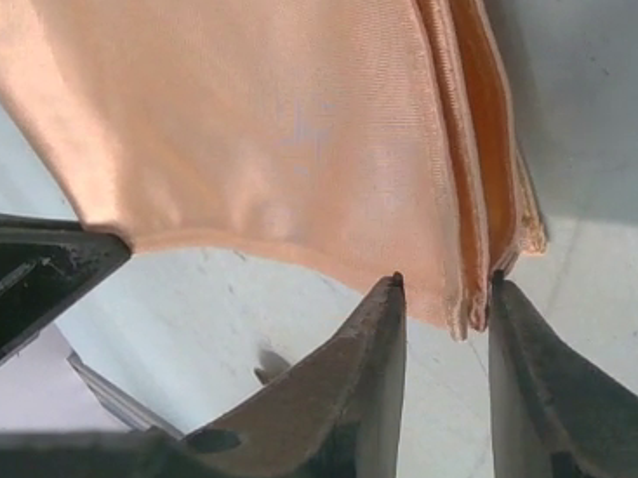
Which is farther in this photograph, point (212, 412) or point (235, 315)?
point (212, 412)

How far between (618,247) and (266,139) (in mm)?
105

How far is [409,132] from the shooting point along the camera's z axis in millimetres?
159

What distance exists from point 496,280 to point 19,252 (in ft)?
0.80

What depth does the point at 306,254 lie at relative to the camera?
0.23m

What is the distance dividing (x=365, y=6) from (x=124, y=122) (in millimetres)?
152

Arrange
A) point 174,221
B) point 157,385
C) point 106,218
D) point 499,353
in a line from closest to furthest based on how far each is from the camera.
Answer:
point 499,353 < point 174,221 < point 106,218 < point 157,385

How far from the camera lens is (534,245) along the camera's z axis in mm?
155

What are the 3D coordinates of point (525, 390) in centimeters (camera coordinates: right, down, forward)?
(2.5, 1.8, 8.8)

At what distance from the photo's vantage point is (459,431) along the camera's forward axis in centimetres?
24.7

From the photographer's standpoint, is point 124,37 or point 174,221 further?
point 174,221

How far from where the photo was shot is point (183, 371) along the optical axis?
50.8cm

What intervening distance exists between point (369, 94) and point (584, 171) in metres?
0.05

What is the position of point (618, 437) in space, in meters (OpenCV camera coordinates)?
(0.030, 0.020, 0.071)

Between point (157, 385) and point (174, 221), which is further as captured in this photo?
point (157, 385)

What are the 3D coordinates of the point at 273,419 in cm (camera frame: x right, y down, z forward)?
(-0.4, 1.9, 8.2)

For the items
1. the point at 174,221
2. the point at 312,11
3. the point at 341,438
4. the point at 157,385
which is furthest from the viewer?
the point at 157,385

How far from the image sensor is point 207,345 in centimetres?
42.1

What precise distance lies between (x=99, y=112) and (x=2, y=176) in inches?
11.72

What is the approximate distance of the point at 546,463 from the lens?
6.4cm

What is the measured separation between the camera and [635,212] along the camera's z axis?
0.13 metres

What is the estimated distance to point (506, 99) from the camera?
5.22 inches

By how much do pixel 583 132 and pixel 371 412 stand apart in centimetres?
7.0
